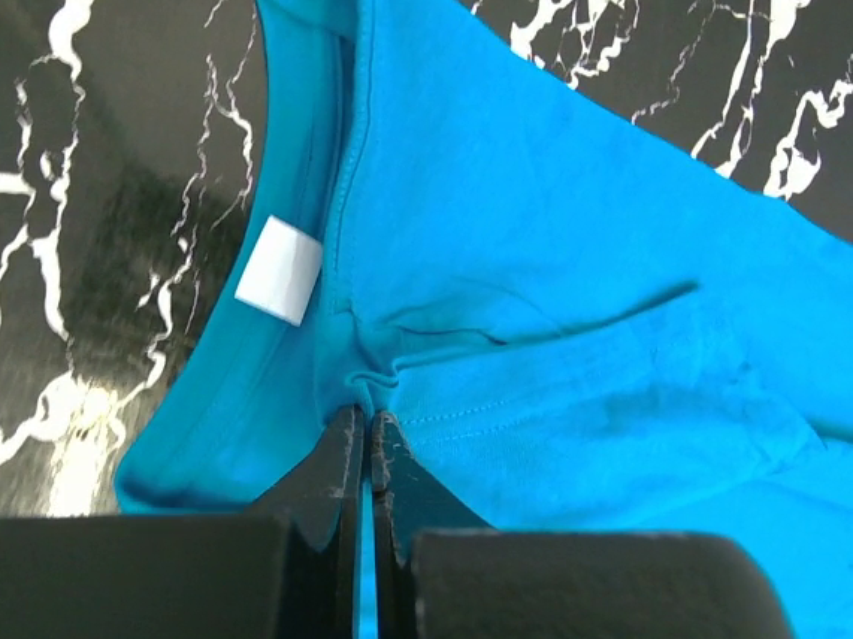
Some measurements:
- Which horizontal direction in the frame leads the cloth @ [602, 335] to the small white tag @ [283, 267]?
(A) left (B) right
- A
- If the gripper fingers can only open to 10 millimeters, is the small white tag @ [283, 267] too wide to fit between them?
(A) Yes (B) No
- A
